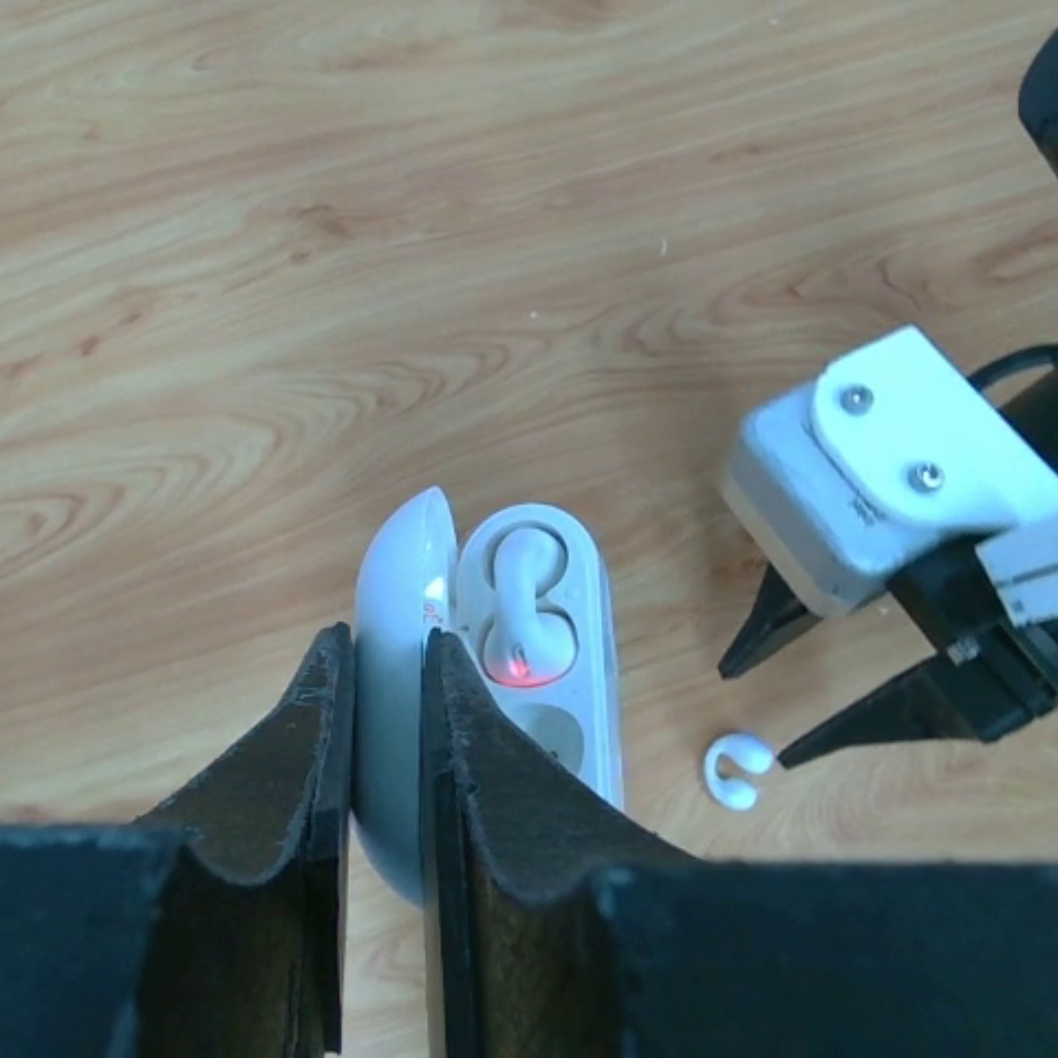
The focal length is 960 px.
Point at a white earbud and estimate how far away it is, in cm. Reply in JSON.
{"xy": [530, 651], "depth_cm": 14.9}
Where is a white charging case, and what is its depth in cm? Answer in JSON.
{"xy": [426, 589], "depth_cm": 14.4}
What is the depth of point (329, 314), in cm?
40.4
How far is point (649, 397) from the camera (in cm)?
39.5
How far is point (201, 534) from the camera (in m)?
0.386
